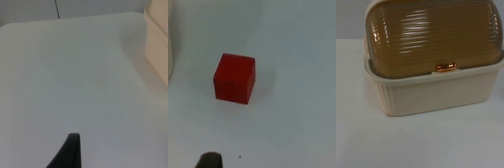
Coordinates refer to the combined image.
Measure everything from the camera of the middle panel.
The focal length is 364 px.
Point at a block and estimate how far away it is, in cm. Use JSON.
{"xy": [234, 78], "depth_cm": 50.4}
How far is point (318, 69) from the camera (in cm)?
57.5
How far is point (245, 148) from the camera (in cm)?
48.8
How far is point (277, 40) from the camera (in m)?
0.623
